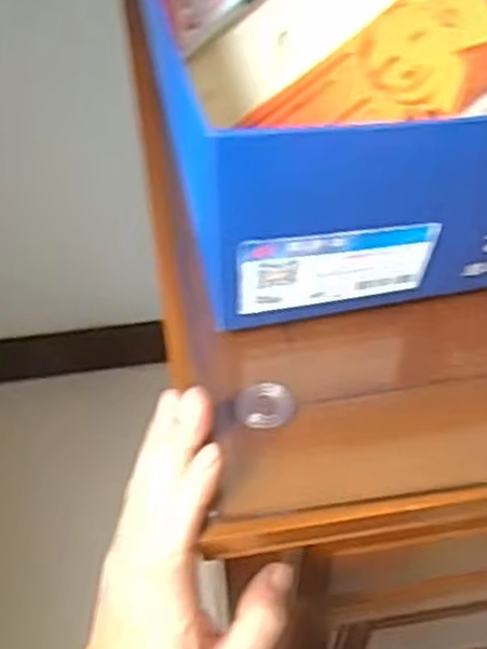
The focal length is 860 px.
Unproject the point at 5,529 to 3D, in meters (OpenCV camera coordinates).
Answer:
(-0.237, 0.205, 0.845)

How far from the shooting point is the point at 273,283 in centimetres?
37.0

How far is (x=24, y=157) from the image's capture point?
3.138 feet

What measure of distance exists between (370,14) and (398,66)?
35 millimetres

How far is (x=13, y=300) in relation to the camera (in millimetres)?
992

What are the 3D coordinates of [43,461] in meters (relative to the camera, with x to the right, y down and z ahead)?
(-0.203, 0.140, 0.864)

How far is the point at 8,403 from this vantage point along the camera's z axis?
2.900 feet

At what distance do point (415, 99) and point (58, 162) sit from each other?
712 millimetres

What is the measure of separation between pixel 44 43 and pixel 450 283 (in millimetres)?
673

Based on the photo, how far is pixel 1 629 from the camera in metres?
0.808

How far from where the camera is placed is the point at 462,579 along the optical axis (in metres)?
0.545

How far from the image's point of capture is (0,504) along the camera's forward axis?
856mm

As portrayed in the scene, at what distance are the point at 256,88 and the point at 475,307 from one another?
150 mm

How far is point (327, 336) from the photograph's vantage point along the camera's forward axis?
421mm

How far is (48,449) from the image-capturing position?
0.866m

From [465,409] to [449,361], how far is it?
9.1 centimetres

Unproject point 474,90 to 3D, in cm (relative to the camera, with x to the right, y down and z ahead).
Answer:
(8.5, -8.5, 32.0)

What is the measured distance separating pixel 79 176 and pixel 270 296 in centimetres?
67.1
